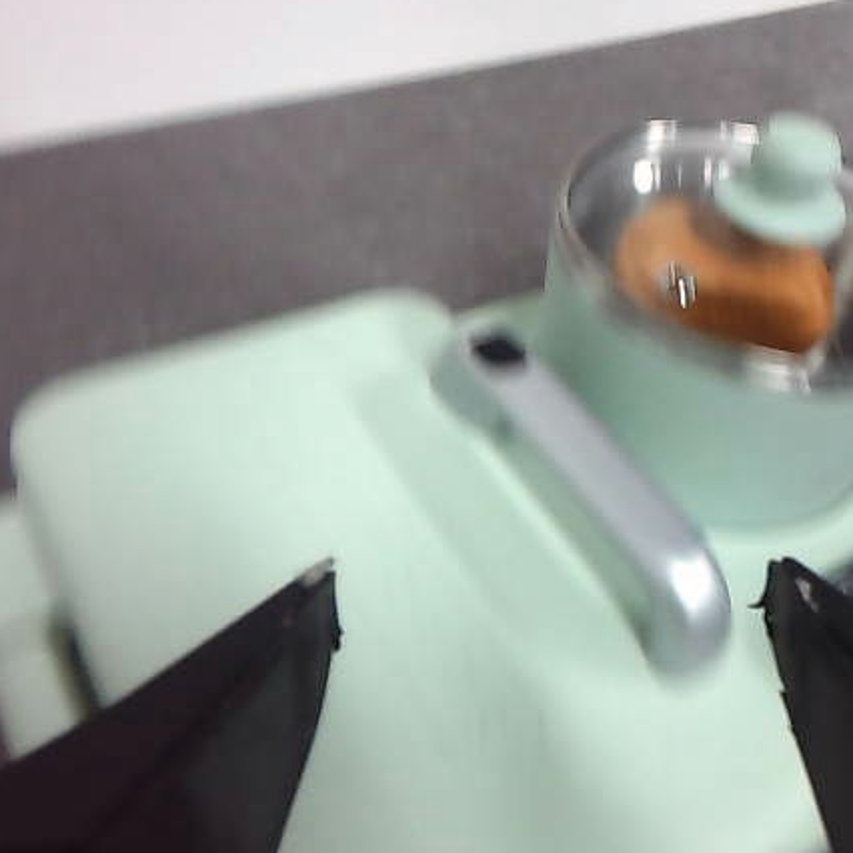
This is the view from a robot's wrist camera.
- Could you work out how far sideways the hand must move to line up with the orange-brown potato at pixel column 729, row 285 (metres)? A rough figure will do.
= 0.06 right
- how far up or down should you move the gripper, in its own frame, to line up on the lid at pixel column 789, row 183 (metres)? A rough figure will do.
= 0.02 up
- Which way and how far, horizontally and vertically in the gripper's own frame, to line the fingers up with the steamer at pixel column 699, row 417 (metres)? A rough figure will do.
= 0.05 right, 0.05 down
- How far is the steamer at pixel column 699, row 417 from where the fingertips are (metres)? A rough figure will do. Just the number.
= 0.19
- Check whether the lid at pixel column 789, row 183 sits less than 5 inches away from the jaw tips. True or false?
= False.
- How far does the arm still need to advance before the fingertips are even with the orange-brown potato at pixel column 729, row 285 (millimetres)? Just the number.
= 225
